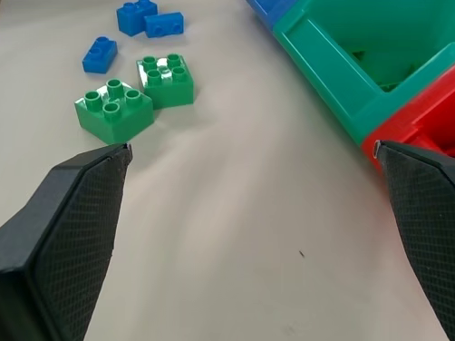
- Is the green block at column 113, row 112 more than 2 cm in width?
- yes
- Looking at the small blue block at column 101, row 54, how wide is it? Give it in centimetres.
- It's about 1.8 cm across.
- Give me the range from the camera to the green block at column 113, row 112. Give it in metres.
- 0.194 m or so.
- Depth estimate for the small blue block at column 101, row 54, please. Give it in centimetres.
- 25.2 cm or so.
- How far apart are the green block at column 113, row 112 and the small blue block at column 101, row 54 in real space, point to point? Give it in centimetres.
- The distance is about 7.9 cm.
